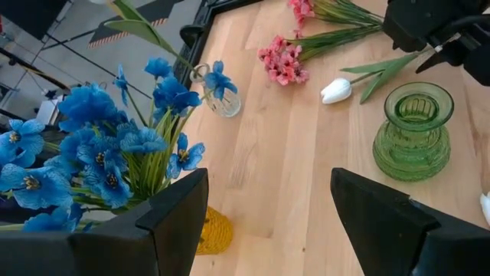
Do you need to move left to be aligned with the white tulip bud at (338, 91)? Answer in JSON.
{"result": false}
my fingertips and the green vase at (410, 146), less than 0.34 m apart? Answer in JSON.
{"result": true}
With respect to the gripper, is the blue flower at (218, 83) located on the left or on the right? Answer in JSON.
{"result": "left"}
Which way must you shift to be aligned with the yellow vase at (217, 234): left or right? Answer in JSON.
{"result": "left"}
In the direction the gripper is pointing, how far off is the white tulip bud at (338, 91)? Report lengths in metres. Answer in JSON.
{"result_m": 0.285}
Compute the distance along the gripper's forward axis from the finger tips to the blue flower at (218, 83). Report lengths in metres. Answer in JSON.
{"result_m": 0.135}
